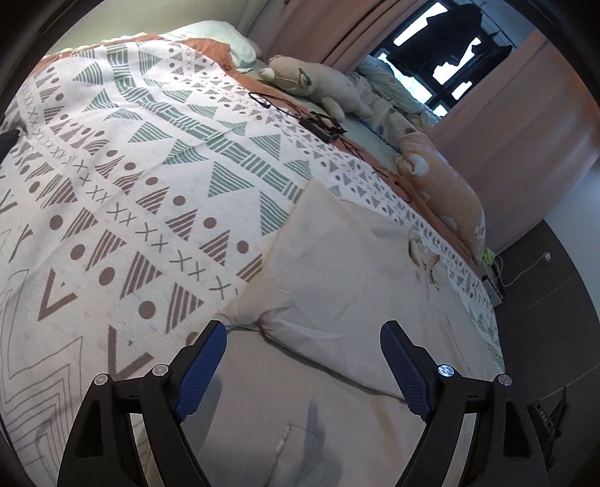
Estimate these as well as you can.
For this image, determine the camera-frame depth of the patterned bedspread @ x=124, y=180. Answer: 0.191 m
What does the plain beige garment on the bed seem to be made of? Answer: It seems to be made of soft woven fabric.
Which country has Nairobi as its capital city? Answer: Nairobi is the capital of Kenya.
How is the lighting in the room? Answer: Fairly dim, with bright daylight at the window
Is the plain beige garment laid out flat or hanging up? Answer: It is laid out fairly flat on the bed.
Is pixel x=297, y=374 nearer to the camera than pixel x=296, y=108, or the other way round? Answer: pixel x=297, y=374
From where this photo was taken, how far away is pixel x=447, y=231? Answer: 0.816 m
